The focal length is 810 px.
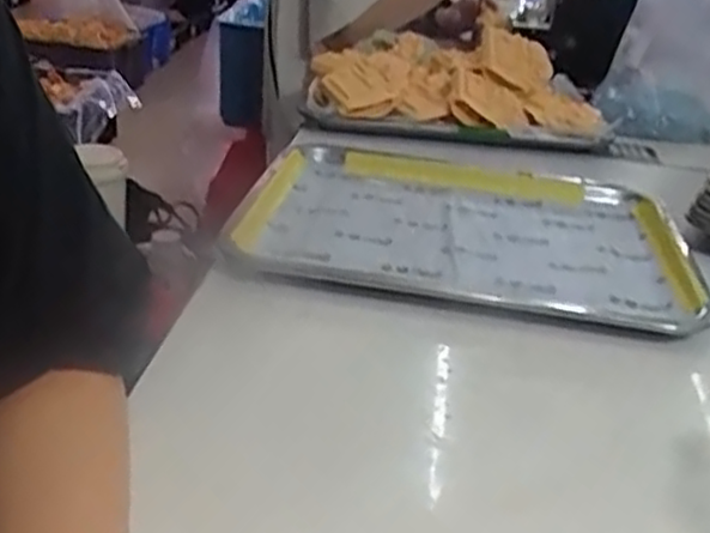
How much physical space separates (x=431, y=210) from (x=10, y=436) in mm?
450

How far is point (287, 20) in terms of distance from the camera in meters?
1.343

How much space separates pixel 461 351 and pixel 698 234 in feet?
1.001

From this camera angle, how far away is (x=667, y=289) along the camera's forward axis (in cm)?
61.2

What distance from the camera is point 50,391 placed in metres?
0.356

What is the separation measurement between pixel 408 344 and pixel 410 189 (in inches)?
10.19

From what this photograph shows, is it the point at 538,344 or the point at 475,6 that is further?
the point at 475,6

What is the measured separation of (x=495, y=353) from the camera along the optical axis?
51.0 centimetres

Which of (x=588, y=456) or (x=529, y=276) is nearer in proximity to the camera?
(x=588, y=456)

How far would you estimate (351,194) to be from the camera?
731 millimetres

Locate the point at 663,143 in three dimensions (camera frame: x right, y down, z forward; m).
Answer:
(0.371, -0.148, 0.961)

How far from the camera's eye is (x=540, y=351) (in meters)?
0.524

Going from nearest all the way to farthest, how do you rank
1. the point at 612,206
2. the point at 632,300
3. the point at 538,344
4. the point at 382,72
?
the point at 538,344 < the point at 632,300 < the point at 612,206 < the point at 382,72

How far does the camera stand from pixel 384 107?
2.947 feet

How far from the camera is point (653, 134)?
3.237 ft

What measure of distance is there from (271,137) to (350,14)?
388mm

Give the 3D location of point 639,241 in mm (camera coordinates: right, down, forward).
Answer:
(247, -22, 697)

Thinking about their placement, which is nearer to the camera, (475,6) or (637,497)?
(637,497)

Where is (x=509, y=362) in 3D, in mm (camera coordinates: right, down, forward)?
(96, 60, 506)

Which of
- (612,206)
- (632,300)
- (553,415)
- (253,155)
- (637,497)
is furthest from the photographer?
(253,155)

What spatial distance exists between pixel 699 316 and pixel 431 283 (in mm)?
185

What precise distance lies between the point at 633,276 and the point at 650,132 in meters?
0.422

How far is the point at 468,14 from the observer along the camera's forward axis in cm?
143.4
